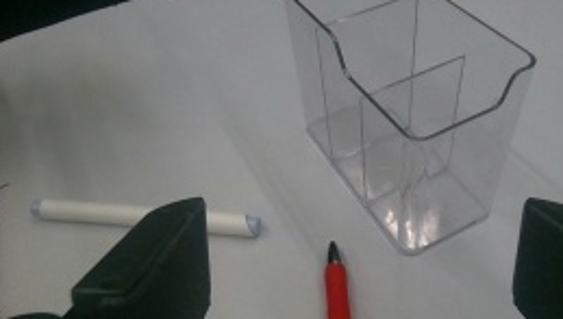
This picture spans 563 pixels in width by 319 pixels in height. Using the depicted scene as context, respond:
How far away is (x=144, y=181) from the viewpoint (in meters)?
0.319

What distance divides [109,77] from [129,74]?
17 mm

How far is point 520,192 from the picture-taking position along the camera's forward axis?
27.0 cm

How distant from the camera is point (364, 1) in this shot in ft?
0.937

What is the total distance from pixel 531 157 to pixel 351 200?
4.65 inches

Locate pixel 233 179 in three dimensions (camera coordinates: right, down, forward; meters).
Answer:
(-0.030, 0.013, 0.309)

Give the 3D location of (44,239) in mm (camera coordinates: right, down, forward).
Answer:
(-144, 50, 295)

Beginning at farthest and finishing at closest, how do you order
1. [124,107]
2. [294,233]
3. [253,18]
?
[253,18], [124,107], [294,233]

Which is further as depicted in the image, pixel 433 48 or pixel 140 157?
pixel 140 157

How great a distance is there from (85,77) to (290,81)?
0.177 m

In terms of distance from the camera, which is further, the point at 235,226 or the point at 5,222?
the point at 5,222

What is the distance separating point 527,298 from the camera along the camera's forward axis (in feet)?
0.298

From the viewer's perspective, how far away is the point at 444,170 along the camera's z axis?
0.690 ft

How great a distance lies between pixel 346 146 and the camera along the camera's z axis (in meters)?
0.262

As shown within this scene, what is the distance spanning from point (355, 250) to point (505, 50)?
0.411 ft

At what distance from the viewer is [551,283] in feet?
0.273

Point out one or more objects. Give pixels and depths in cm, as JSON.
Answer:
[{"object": "box", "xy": [407, 100], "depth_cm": 23.3}, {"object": "red pen", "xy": [338, 313], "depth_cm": 22.2}]

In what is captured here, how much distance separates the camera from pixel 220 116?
1.174 feet
